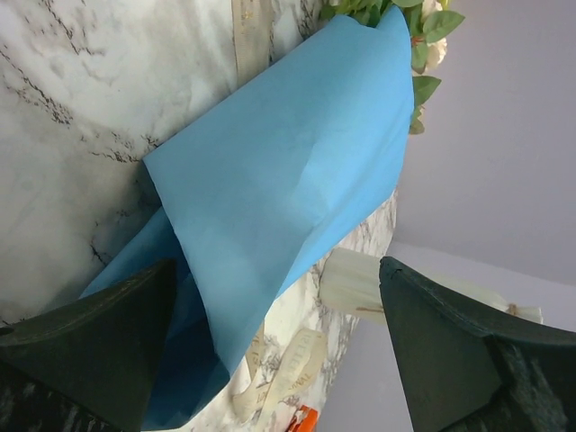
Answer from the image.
Q1. How close are the fingertips to the blue paper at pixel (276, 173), distance-wise?
A1. The blue paper sits 0.038 metres from the gripper's fingertips.

Q2. I want to know the distance between the gripper fingertips and the beige ribbon at pixel (302, 359).
A2. The beige ribbon at pixel (302, 359) is located 0.309 metres from the end effector's fingertips.

